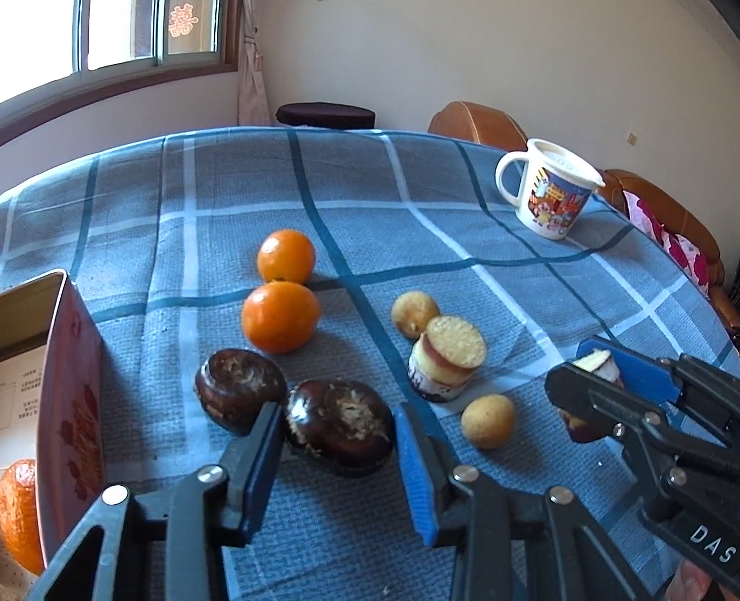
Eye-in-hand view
In this picture, how far from the camera is the spot at pixel 600,300?
A) 0.276 m B) 0.594 m
A

Can you tell how far the spot at pixel 573,135 is from the camera?
A) 3.043 m B) 4.779 m C) 1.234 m D) 1.938 m
D

is the spot at pixel 159,457 behind the spot at pixel 249,558 depth-wise
A) Yes B) No
A

The spot at pixel 533,446 is less than 0.08 m from camera, true?
A) No B) Yes
A

What depth does the camera see the spot at pixel 398,537 at?
A) 0.165 m B) 0.104 m
B

Tell me how far into the scene the spot at pixel 280,327 sits, measured from the camera.
A) 0.276 m B) 0.150 m
B

How far apart are the spot at pixel 249,558 and the spot at pixel 533,446 in real space, point to point?
A) 0.090 m B) 0.144 m
B

Next, the distance between the spot at pixel 600,300 and the spot at pixel 398,537.
A) 0.298 m B) 0.544 m
A

